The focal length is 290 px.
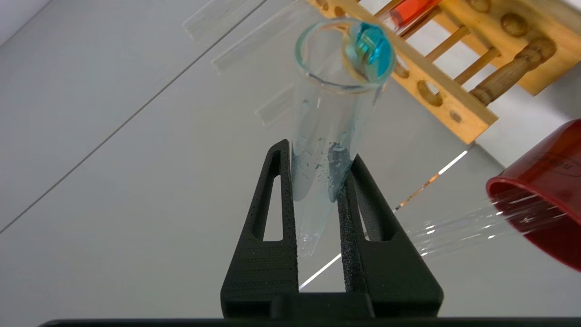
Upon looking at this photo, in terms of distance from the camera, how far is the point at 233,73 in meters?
0.51

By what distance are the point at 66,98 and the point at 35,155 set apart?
0.12 m

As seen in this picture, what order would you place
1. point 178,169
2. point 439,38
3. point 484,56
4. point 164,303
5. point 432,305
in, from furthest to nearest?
point 178,169
point 164,303
point 439,38
point 484,56
point 432,305

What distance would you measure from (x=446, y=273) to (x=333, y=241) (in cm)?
14.3

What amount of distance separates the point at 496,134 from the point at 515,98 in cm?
7.6

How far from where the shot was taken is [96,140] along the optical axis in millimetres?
532

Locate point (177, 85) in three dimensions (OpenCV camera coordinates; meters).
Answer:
(-0.198, -0.137, 0.526)

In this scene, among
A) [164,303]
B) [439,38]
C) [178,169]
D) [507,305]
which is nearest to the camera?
[439,38]

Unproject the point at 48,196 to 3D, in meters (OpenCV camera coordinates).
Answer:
(-0.431, 0.063, 0.522)

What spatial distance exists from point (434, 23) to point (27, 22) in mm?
789

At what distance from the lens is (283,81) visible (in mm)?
480

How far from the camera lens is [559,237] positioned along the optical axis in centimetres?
21.3

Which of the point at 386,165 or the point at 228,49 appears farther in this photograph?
the point at 228,49

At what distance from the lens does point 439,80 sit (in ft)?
0.61

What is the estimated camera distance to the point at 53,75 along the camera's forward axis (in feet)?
1.92

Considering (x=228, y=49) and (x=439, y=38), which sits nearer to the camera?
(x=439, y=38)

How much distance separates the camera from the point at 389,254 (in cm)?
7.6

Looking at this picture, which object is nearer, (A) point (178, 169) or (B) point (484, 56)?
(B) point (484, 56)

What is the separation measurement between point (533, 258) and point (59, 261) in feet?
2.27

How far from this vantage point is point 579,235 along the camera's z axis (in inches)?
8.07

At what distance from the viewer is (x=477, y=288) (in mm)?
349

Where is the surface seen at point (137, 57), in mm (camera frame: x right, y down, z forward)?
(-286, -199, 556)

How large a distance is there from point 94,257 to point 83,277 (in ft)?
0.11
